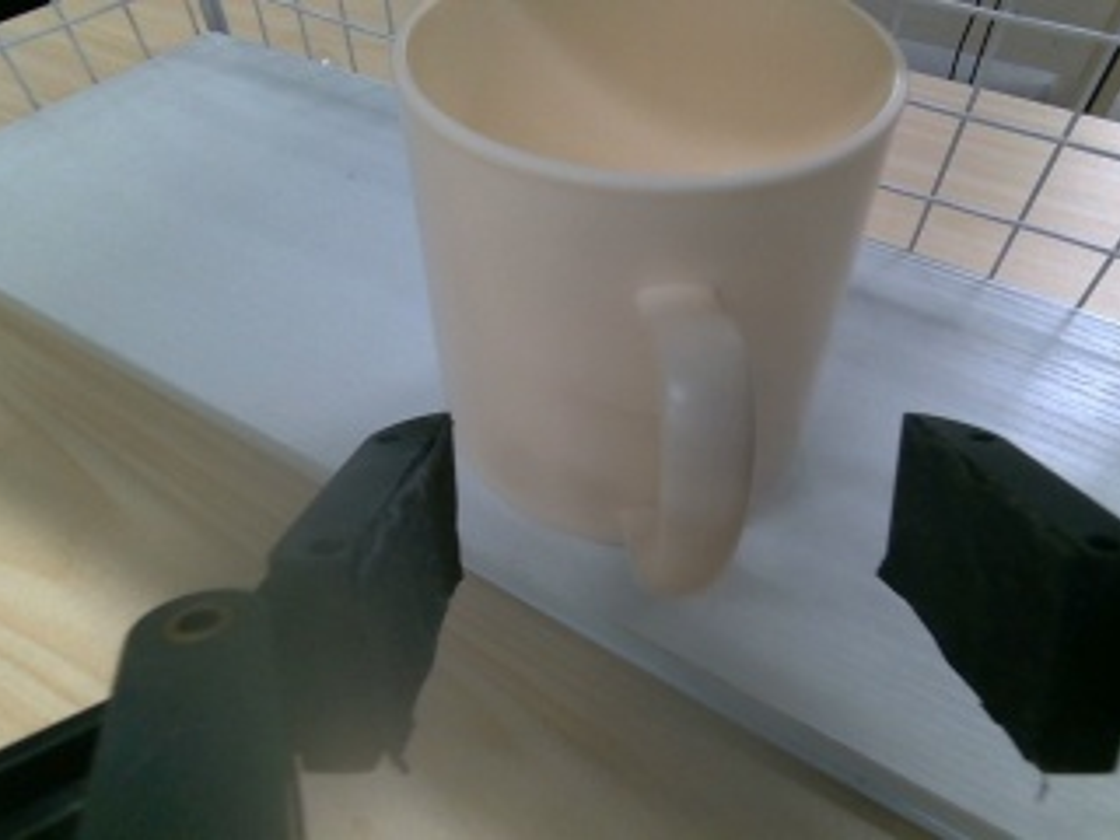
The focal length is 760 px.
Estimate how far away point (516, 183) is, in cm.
10.3
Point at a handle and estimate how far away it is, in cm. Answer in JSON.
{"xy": [677, 533], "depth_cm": 10.9}
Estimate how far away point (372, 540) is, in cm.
7.4
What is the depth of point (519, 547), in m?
0.164
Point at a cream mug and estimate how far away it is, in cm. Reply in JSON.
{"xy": [673, 278], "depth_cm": 11.0}
